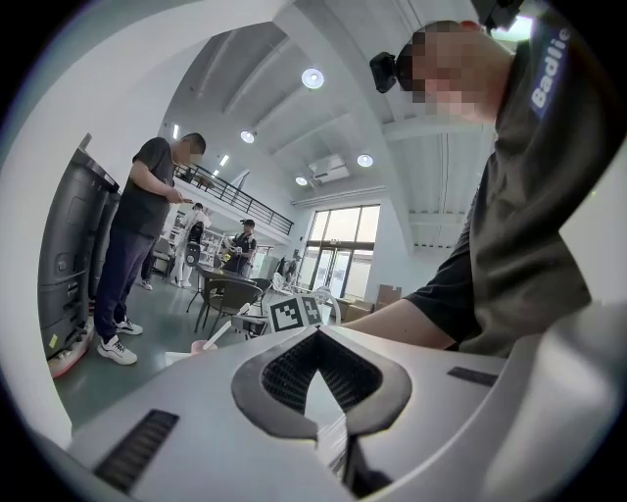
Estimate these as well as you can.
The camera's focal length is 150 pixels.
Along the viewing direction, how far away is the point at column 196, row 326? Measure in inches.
Around 45.5 inches.

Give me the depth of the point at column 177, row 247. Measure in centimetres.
About 212.5 centimetres from the camera.

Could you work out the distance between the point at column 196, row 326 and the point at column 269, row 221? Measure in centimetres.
Looks like 555.2 centimetres.

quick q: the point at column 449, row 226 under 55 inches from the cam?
No.

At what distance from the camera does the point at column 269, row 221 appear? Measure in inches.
Roughly 245.5 inches from the viewpoint.

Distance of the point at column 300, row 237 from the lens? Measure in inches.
Roughly 257.1 inches from the viewpoint.

